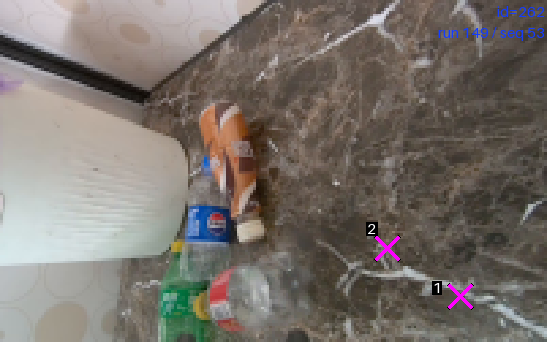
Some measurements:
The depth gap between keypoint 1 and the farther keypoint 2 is 3.9 cm.
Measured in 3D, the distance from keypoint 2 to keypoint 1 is 5.5 cm.
